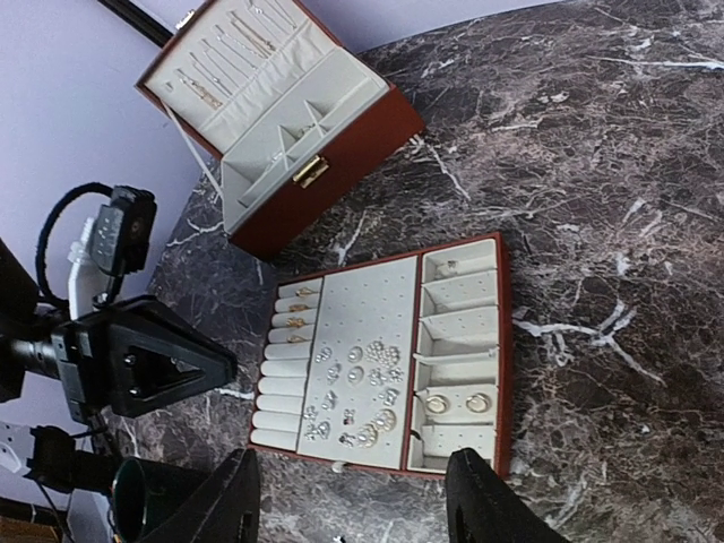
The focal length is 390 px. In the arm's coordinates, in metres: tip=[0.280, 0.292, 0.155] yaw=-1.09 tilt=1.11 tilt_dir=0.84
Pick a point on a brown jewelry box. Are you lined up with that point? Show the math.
Brown jewelry box: at (503, 299)
Where the gripper would land if lowered straight down: (501, 468)
Gap right in the picture ≈ 0.021 m
Gap up in the picture ≈ 0.097 m
Picture right, in the arm's axes = (cos(yaw), sin(yaw)) = (cos(-1.09), sin(-1.09)) = (0.462, -0.887)
Picture up, in the arm's axes = (-sin(yaw), cos(yaw)) = (0.887, 0.462)
Move = gap right × picture right + gap up × picture up = 0.021 × (0.462, -0.887) + 0.097 × (0.887, 0.462) = (0.096, 0.026) m
Goal = tip + move = (0.280, 0.292) + (0.096, 0.026) = (0.376, 0.318) m
Distance to move = √(0.096² + 0.026²) = 0.099 m
Lined up (within 0.02 m)? 0.099 ≥ 0.02, so no
